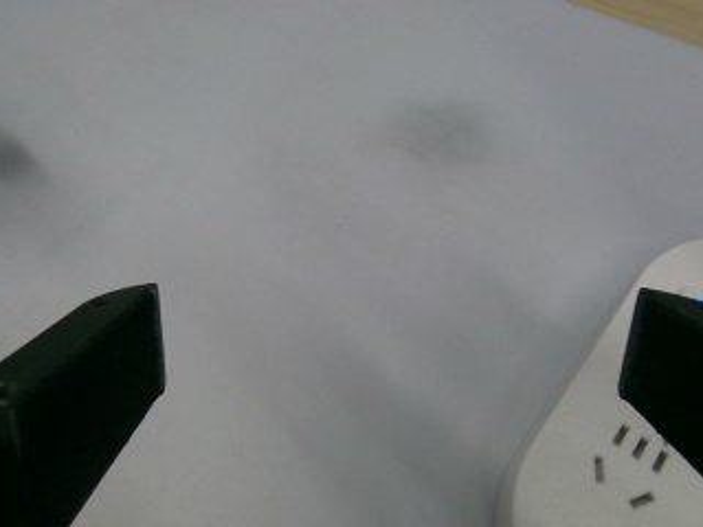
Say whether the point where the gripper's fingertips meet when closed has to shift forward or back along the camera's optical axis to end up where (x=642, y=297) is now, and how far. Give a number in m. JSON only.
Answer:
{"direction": "back", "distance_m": 0.026}

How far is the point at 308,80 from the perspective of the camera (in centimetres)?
31.7

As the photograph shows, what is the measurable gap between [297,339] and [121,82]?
24.5 centimetres

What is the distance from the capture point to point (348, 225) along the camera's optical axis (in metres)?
0.250

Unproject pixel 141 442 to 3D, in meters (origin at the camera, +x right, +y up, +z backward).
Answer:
(-0.089, -0.076, -0.200)

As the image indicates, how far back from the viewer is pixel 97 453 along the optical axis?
7.0cm

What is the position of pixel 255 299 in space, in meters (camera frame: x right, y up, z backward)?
(-0.047, -0.018, -0.232)

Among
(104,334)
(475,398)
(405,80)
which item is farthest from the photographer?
(405,80)

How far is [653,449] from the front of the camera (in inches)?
6.14

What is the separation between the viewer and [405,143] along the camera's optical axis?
278mm

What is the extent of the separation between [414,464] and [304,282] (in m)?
0.097

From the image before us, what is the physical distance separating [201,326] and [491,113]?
0.669 ft

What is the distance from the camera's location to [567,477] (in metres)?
0.153

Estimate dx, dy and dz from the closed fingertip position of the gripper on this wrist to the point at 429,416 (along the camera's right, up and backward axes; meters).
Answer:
(0.025, -0.056, -0.083)

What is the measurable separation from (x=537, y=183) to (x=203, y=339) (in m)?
0.187

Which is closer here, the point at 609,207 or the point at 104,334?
the point at 104,334

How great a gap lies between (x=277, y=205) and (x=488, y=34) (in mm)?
193

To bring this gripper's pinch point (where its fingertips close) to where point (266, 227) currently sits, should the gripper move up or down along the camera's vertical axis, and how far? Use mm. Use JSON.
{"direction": "up", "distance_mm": 26}

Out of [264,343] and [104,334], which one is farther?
[264,343]

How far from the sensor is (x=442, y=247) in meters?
0.238

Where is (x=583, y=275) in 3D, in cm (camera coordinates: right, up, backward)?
(10.7, -0.6, -22.2)

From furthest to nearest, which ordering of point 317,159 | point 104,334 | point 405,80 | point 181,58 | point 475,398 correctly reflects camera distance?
point 181,58 → point 405,80 → point 317,159 → point 475,398 → point 104,334

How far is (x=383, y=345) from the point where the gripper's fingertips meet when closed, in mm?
105

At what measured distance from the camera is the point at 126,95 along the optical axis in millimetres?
327

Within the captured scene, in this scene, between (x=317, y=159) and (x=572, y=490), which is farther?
(x=317, y=159)

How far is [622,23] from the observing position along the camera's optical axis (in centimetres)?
31.8

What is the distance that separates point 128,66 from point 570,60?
12.03 inches
